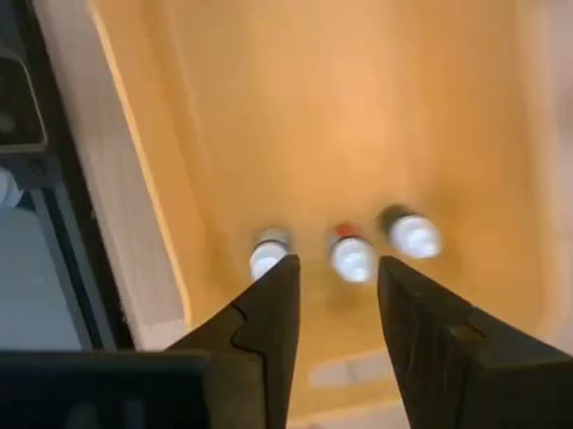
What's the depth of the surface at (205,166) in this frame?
19.6 cm
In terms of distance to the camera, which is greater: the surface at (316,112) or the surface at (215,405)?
the surface at (316,112)
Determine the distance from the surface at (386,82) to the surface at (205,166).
9.8 cm
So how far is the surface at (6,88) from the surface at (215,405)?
18.1 cm
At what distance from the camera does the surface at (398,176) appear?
19.7 cm
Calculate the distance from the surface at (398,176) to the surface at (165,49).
12.9 cm
